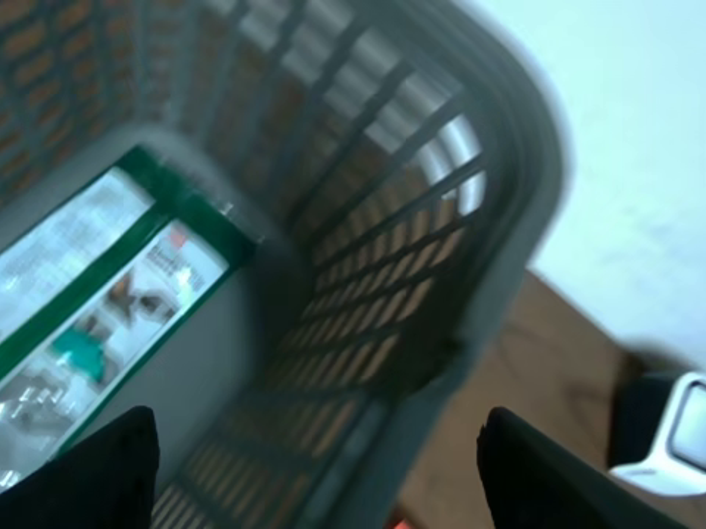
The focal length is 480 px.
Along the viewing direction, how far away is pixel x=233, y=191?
16.8 in
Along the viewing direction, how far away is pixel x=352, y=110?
12.0 in
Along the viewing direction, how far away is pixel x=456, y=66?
9.8 in
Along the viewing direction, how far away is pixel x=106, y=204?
14.7 in
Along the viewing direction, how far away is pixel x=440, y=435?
18.8 in
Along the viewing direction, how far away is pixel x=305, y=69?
11.9 in
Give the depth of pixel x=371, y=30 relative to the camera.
10.3 in
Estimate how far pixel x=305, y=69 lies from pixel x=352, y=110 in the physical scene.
1.6 in
